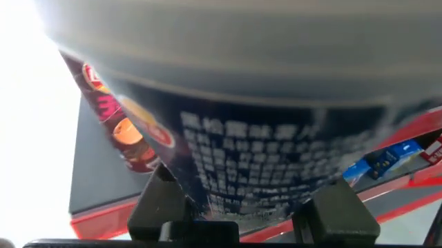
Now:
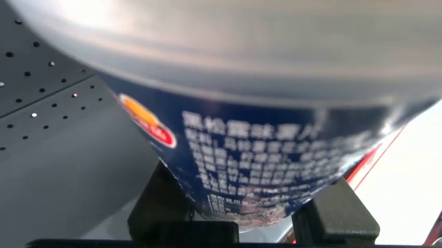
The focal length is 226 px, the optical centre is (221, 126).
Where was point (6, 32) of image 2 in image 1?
out of view
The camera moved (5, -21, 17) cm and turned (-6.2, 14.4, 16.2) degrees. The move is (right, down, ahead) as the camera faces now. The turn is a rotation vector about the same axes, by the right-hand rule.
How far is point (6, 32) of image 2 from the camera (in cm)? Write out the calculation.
Match in image 1: out of view, so can't triangulate
Depth by eye ~ 21.1 cm
